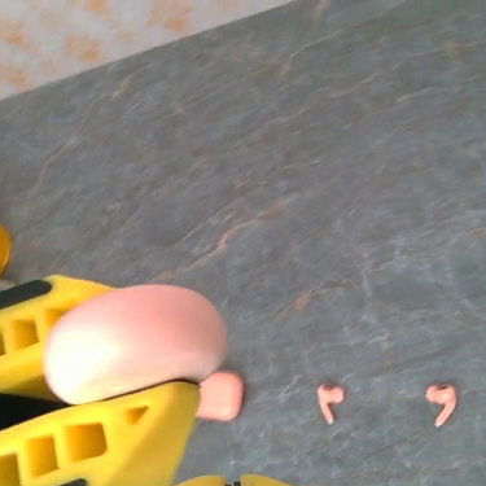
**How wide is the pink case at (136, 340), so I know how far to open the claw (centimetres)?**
Close to 2.7 cm.

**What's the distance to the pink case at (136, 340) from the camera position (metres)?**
Roughly 0.123 m.

